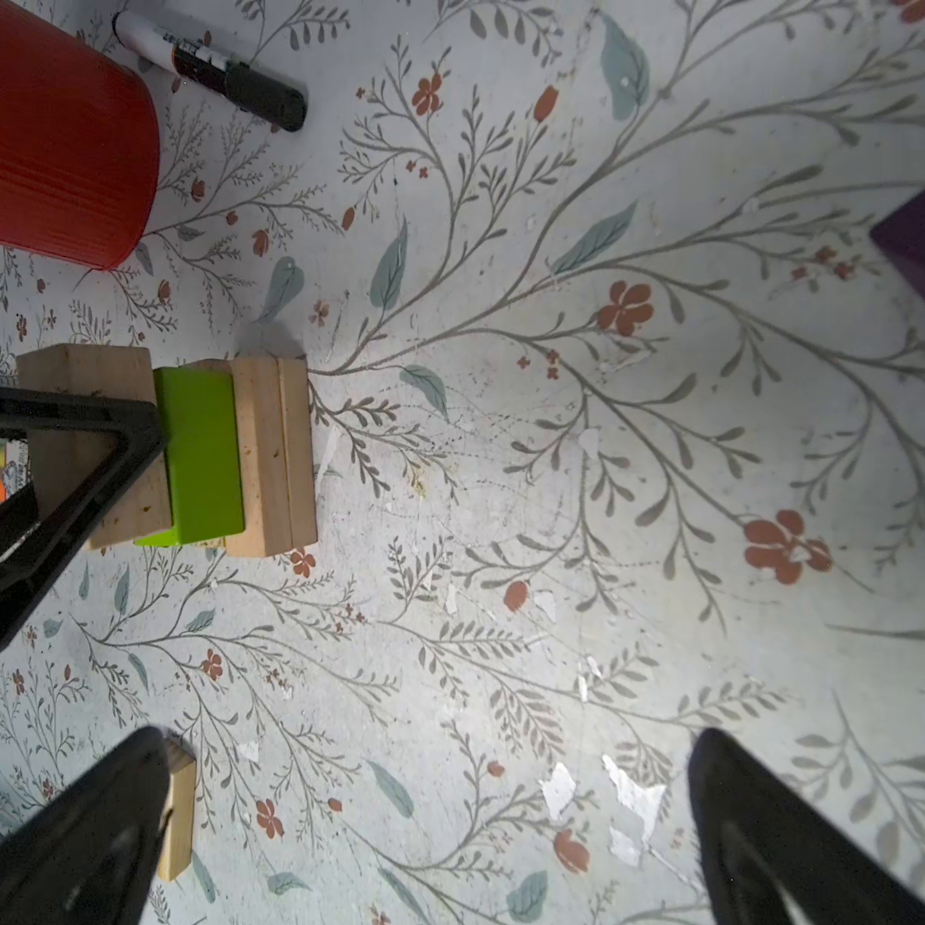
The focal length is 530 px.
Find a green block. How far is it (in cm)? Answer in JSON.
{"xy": [193, 395], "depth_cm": 19.3}
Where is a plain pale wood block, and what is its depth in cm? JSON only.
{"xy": [63, 368], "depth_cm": 16.2}
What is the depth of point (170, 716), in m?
0.295
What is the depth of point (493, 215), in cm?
18.1
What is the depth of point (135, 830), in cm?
7.9
